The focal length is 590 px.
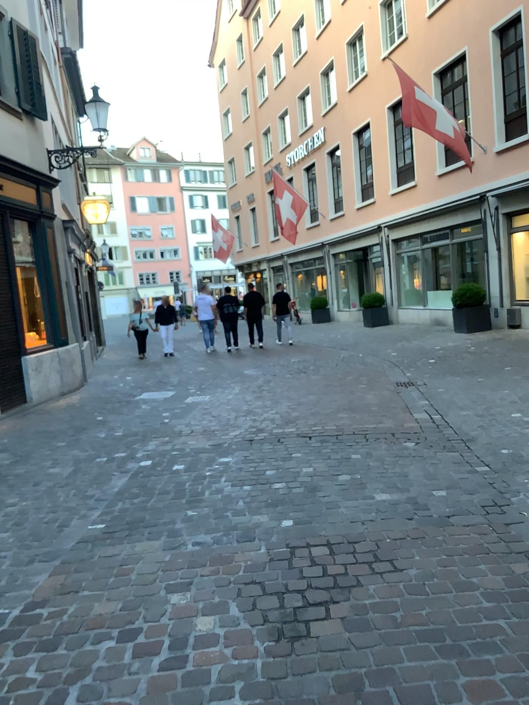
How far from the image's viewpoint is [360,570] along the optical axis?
2699mm

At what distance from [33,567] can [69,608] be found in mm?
602

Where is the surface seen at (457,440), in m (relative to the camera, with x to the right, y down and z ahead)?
(1.56, 0.77, 4.74)

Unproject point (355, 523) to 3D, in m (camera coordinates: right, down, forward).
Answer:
(0.51, 0.98, 3.26)

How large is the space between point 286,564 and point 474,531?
39.5 inches

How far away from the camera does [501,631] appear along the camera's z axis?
2166 mm

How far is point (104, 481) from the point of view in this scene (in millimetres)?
4465

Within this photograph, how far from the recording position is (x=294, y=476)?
13.8 feet

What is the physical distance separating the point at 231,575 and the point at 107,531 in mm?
1060

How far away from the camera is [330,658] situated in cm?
207

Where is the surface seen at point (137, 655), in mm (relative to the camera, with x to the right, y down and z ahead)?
(-467, 1157, 2199)

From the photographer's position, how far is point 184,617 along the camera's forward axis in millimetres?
2428

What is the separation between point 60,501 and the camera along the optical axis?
13.5 feet

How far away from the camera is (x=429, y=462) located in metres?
4.27

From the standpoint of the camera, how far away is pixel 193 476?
4.40 metres
